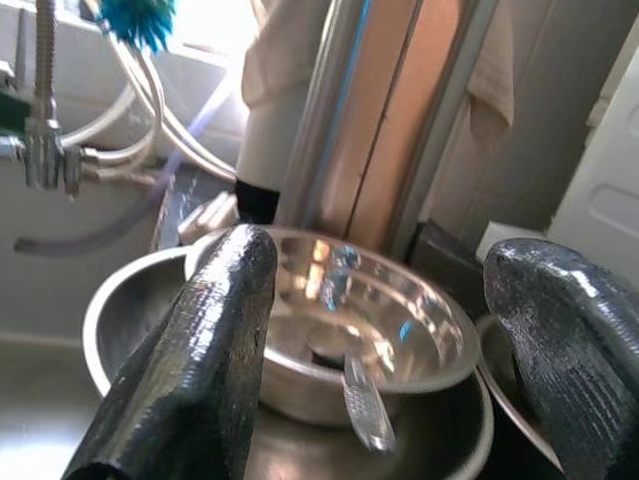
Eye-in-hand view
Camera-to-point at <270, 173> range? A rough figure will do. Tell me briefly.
About 44 cm from the camera.
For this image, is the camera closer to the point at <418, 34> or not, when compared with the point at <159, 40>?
Yes.
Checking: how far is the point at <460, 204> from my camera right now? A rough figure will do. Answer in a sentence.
The point at <460, 204> sits about 66 cm away.
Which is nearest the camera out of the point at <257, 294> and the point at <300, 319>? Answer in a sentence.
It looks like the point at <257, 294> is nearer.
